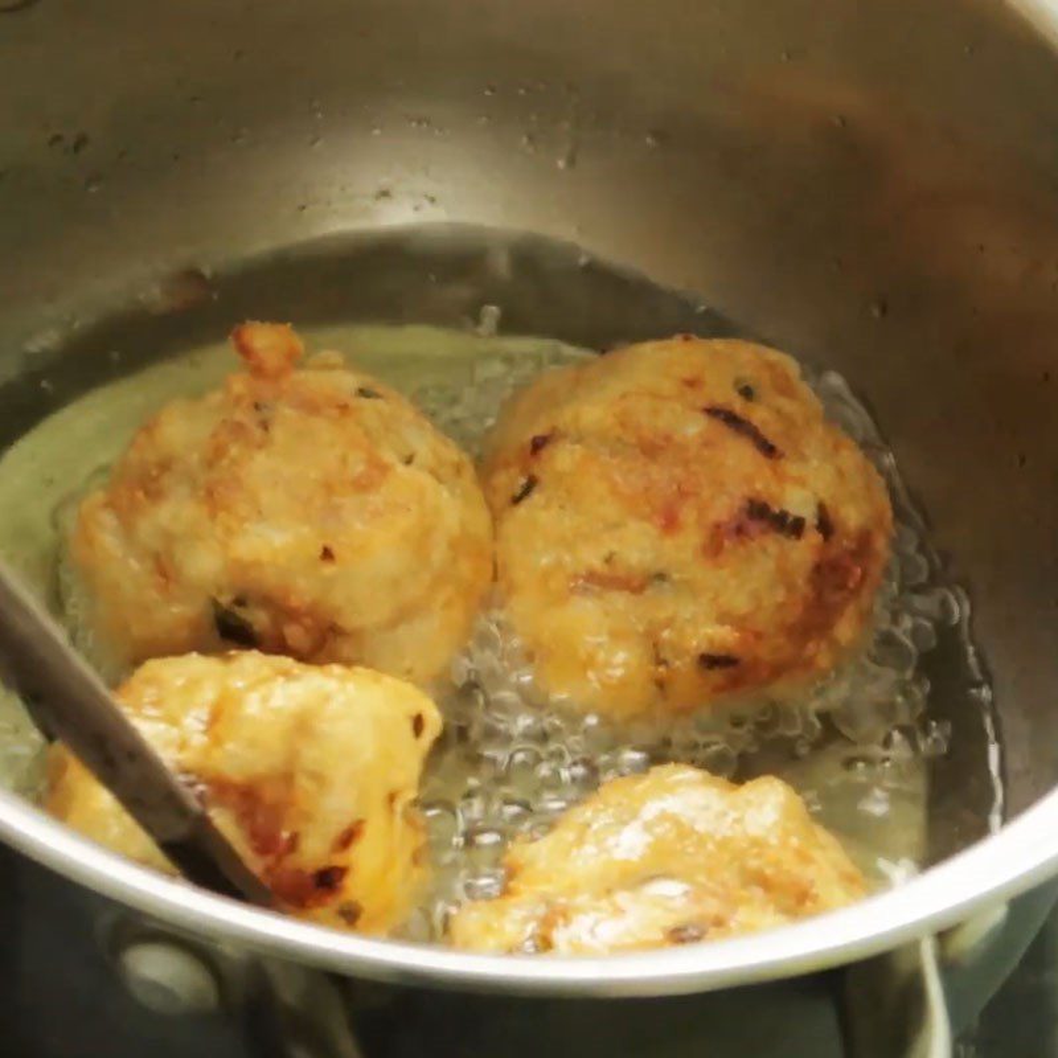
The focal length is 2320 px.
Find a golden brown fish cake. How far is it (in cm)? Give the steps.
Location: (284, 523)
Opposite edges: (74, 530), (487, 519)
Size in pixels = sqrt((487 - 74)^2 + (530 - 519)^2) = 413 px
Actual size ≈ 6.5 cm
Distance = focal length * actual size / size in pixels = 2320 * 6.5 / 413 = 36.5 cm
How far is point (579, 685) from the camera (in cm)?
37.3
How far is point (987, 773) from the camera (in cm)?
38.7
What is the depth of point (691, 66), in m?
0.427
